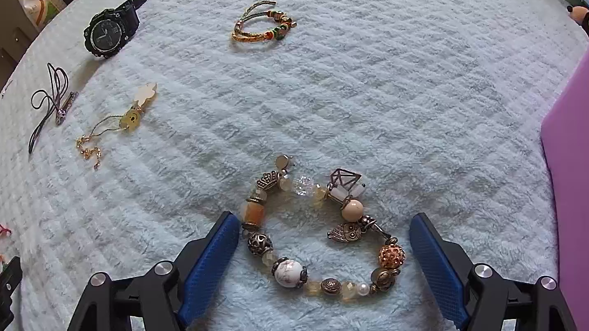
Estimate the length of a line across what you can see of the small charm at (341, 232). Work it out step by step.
True size ≈ 1.4 cm
Edge pixels: (328, 232), (361, 232)
Size in pixels = 361 − 328 = 33 px
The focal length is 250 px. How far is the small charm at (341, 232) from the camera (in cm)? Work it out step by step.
Distance from the camera = focal length × true size / size in pixels = 250 × 1.4 / 33 = 10.6 cm
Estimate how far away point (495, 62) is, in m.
0.171
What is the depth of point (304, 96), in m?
0.139
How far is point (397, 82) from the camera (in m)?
0.148
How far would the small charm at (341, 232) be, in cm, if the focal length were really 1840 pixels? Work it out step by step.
Distance from the camera = focal length × true size / size in pixels = 1840 × 1.4 / 33 = 78.1 cm
